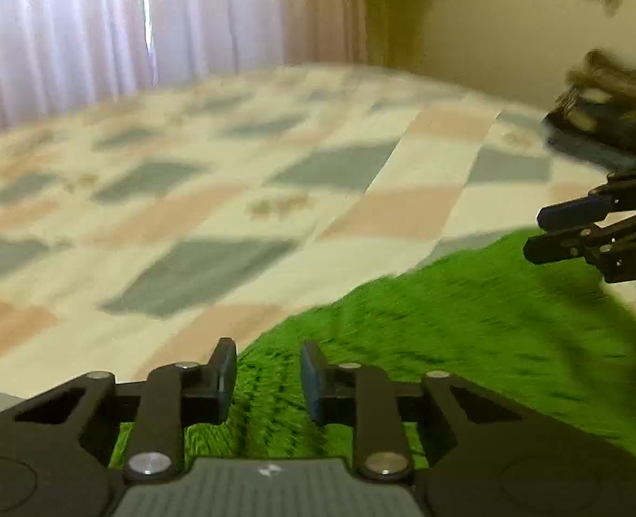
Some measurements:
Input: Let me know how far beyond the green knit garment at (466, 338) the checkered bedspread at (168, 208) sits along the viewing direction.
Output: My estimate is 23.8 cm.
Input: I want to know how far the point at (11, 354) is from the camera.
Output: Approximately 25.2 cm.
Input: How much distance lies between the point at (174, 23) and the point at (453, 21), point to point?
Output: My estimate is 142.3 cm.
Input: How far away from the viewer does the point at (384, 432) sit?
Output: About 7.2 cm.
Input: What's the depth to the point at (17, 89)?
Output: That's 123.9 cm.
